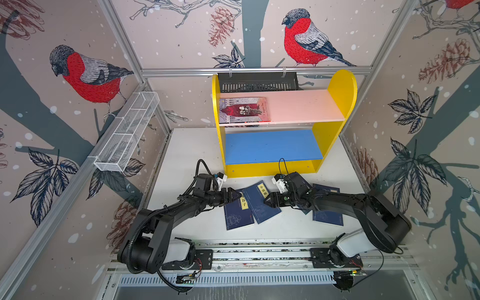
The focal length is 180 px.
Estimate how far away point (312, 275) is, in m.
0.711
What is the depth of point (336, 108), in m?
0.752
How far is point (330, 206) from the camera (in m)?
0.578
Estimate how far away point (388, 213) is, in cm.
48.1
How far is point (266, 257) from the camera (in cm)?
76.2
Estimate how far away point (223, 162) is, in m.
0.880
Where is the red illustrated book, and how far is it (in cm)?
(232, 110), 72.1 cm
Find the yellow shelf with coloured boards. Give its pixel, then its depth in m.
(303, 125), 1.256 m
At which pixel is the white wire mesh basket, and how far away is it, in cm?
(135, 116), 85.7 cm
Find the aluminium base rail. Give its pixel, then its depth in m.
(182, 259), 0.626 m
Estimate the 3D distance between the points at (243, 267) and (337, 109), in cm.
74.3
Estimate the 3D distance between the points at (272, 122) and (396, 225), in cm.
46.5
